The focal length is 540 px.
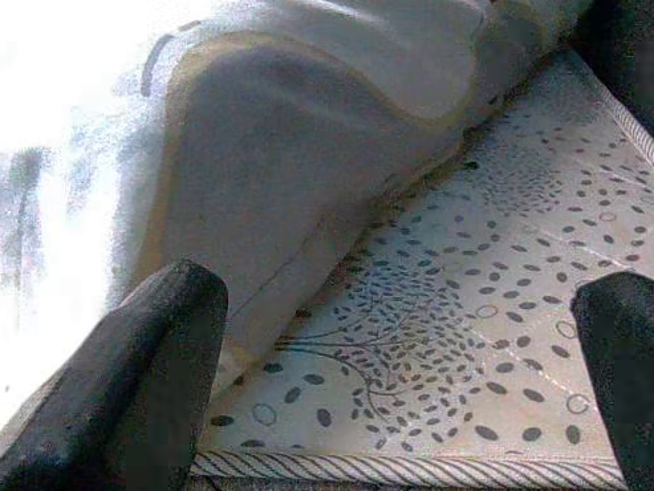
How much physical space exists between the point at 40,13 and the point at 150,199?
0.089 metres

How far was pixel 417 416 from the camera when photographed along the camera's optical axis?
0.709 ft

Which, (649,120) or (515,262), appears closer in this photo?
(515,262)

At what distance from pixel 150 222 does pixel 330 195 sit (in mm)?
91

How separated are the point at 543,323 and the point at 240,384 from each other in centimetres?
14.8

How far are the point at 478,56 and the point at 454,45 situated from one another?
0.118 ft

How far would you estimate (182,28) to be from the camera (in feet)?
0.597

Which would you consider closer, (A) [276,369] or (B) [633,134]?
(A) [276,369]

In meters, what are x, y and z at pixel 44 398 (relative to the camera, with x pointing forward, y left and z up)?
(0.064, 0.033, -0.018)

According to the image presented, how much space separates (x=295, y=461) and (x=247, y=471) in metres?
0.018

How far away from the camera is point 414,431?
8.25 inches

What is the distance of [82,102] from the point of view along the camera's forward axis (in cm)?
16.5

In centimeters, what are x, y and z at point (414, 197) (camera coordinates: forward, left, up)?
(35.7, -5.9, 3.2)

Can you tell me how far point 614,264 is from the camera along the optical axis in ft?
0.964

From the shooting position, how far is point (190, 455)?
8.4 centimetres

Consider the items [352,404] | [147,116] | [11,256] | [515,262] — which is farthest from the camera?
[515,262]

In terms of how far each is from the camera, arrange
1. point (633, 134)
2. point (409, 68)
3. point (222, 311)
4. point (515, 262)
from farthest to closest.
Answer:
point (633, 134)
point (515, 262)
point (409, 68)
point (222, 311)

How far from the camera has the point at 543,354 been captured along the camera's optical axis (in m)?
0.242

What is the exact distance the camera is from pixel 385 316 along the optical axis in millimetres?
266

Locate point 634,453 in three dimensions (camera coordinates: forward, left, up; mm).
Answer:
(78, -47, -32)

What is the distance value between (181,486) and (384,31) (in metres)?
0.218

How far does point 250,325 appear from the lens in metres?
0.211

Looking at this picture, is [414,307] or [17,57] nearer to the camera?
[17,57]
